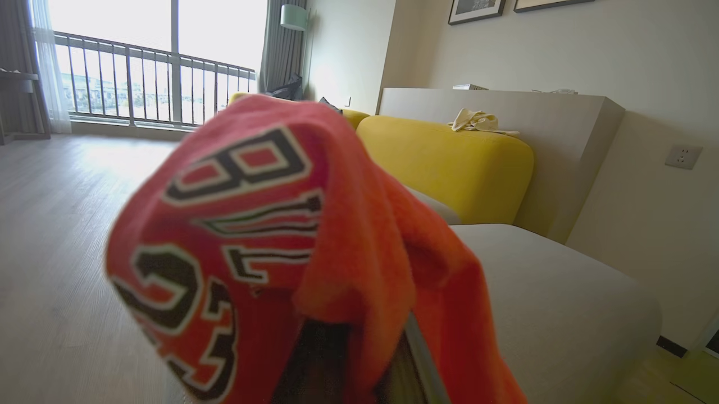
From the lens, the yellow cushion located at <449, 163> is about 117.0 cm away.
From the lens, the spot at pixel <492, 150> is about 103.4 cm away.
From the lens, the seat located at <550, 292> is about 54.0 cm away.
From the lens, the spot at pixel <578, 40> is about 125.9 cm away.
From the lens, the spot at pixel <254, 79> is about 340.4 cm away.
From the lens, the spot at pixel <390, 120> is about 157.3 cm away.
